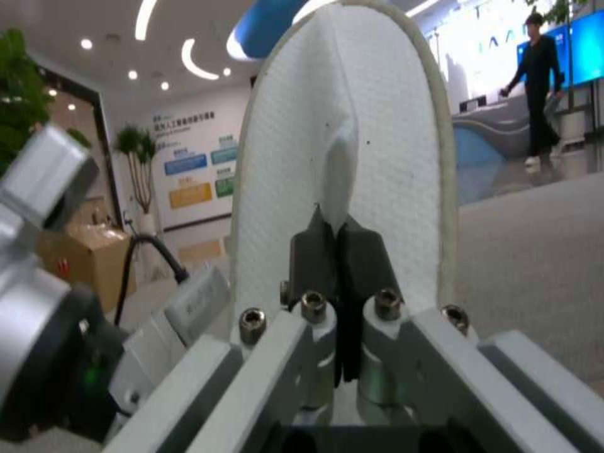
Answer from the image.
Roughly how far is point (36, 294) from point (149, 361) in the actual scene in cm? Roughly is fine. 6 centimeters
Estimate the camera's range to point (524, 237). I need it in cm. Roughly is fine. 153 centimeters
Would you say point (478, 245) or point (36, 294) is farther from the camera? point (478, 245)
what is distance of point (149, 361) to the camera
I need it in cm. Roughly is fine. 15 centimeters
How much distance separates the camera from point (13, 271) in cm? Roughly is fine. 14 centimeters
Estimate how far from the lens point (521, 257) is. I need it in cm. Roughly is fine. 134 centimeters
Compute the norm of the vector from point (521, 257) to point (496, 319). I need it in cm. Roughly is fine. 52 centimeters
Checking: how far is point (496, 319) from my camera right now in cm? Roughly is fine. 97 centimeters
